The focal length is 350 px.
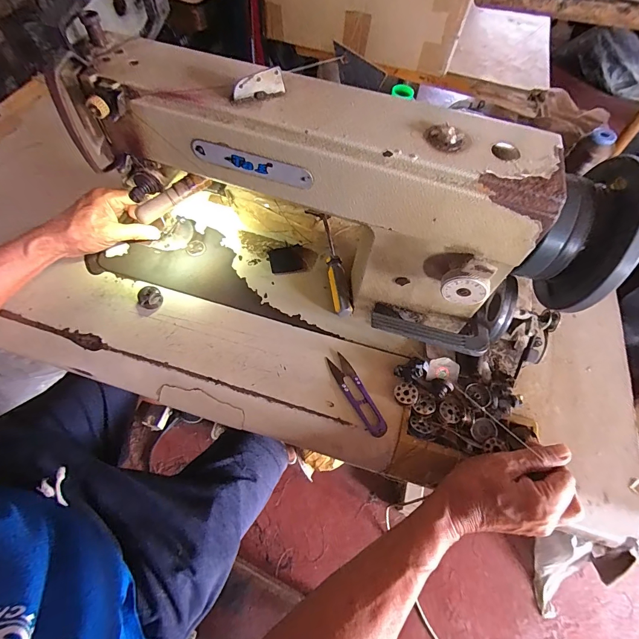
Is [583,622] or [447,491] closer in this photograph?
[447,491]

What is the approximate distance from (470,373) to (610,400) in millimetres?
169

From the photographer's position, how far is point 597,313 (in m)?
0.465

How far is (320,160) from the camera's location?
0.899 feet

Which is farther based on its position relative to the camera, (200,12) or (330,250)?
(200,12)

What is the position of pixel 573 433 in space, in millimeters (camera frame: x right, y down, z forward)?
(277, 125, 383)

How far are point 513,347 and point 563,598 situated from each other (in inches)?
38.97

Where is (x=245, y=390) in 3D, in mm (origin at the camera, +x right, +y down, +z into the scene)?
(-82, 79, 388)

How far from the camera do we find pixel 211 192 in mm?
528

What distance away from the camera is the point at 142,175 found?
0.355 metres

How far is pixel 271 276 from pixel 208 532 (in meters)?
0.335

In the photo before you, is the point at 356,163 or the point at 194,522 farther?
the point at 194,522

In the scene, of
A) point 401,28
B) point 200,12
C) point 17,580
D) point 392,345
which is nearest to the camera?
point 17,580

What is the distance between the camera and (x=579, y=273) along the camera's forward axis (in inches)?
11.71

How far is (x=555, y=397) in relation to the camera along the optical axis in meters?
0.403

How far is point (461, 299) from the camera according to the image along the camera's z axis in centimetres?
32.2

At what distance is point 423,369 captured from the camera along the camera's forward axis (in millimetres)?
394

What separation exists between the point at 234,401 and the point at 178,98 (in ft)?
0.949

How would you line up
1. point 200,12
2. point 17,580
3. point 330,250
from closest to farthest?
point 17,580
point 330,250
point 200,12

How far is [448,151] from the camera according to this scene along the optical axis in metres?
0.266

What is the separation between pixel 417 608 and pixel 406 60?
4.296 ft

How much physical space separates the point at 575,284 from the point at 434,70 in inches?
24.43

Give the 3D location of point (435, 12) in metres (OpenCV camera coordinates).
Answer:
(0.207, -0.551, 0.629)
